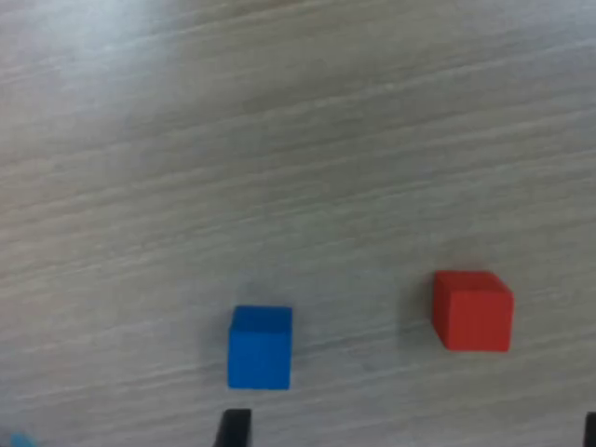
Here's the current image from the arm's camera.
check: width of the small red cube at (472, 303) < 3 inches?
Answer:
Yes.
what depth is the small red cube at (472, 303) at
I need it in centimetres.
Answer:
22.4 centimetres.
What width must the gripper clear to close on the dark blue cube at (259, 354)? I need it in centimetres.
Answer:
2.4 centimetres.
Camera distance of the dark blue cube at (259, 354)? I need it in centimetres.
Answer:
22.8 centimetres.
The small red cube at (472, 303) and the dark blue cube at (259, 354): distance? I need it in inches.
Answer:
3.4 inches.
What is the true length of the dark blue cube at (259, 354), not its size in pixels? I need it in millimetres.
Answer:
35 millimetres.
